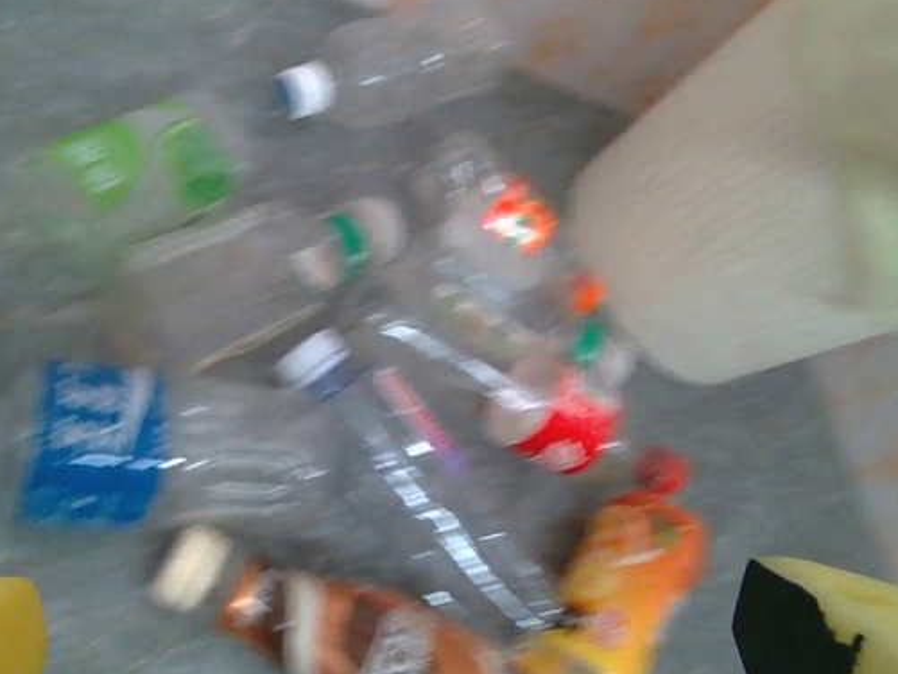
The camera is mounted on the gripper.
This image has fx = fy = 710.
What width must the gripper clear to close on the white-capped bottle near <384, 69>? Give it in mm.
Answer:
65 mm
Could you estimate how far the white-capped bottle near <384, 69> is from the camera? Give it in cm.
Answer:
44.7 cm
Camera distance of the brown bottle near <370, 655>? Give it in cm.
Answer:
27.9 cm
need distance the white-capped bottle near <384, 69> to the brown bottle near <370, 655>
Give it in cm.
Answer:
34.1 cm
